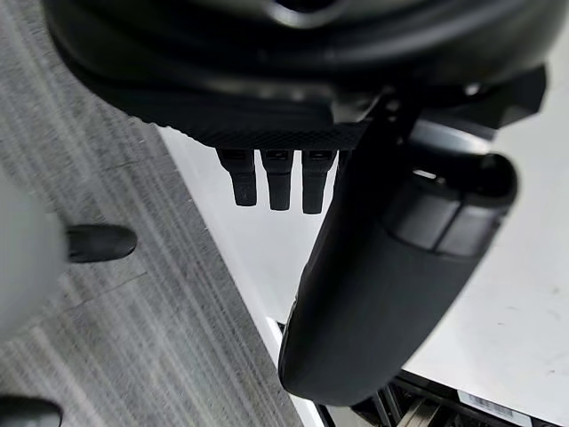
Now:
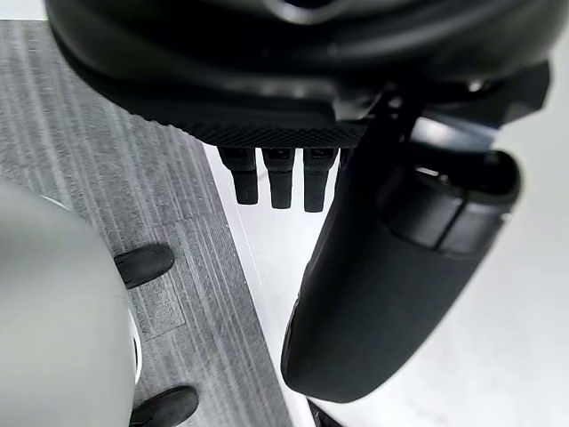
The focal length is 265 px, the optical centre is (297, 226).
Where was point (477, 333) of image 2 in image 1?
hidden
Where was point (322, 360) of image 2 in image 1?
on the gripper
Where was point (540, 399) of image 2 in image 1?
hidden
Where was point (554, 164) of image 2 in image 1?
out of view
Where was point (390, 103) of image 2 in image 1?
on the gripper
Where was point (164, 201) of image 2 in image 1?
[102, 144]
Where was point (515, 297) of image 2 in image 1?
hidden
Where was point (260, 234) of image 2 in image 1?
[212, 164]
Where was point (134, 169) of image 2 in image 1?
[62, 109]
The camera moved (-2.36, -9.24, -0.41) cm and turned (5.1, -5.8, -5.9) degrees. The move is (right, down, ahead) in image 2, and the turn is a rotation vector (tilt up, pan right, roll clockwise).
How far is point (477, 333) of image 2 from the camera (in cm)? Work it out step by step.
Match in image 1: hidden, so can't triangulate
Depth by eye ~ 19.2 cm
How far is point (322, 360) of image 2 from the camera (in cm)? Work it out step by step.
Match in image 1: it moves with the camera, so can't triangulate
Depth by eye ~ 6.5 cm
